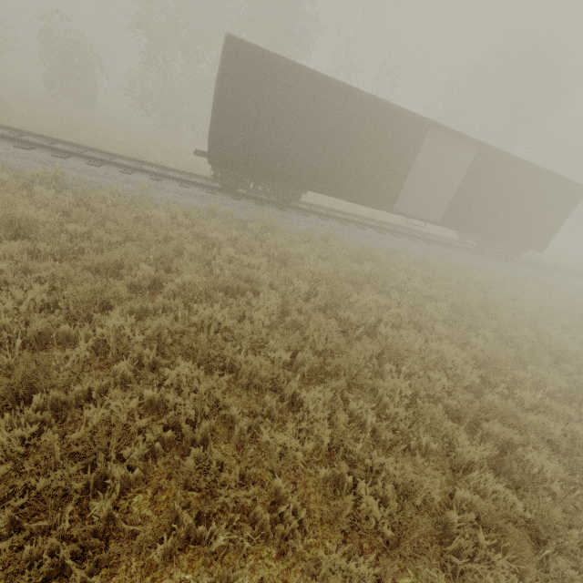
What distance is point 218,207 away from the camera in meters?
10.2

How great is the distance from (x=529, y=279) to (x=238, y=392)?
733 inches

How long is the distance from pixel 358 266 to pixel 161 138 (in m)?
20.5

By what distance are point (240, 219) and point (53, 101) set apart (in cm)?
2434

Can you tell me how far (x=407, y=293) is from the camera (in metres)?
8.98

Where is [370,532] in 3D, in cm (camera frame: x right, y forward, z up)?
(85, 314, -259)

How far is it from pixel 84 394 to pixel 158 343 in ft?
3.60

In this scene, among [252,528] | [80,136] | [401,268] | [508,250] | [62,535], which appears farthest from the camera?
[508,250]

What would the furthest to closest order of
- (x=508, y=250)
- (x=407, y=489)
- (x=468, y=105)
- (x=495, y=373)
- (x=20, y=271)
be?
(x=468, y=105) > (x=508, y=250) > (x=495, y=373) > (x=20, y=271) > (x=407, y=489)

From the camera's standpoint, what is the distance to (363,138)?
11047 mm

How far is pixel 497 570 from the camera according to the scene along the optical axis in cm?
280

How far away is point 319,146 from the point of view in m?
10.8

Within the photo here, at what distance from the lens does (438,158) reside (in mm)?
15719

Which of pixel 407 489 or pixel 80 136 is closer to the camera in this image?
pixel 407 489

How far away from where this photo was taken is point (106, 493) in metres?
2.67

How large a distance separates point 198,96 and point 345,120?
69.4 ft

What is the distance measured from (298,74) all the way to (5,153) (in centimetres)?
945

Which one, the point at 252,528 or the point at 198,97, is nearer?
the point at 252,528

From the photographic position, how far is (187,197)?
10.6 meters

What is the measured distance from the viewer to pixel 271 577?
8.87 feet
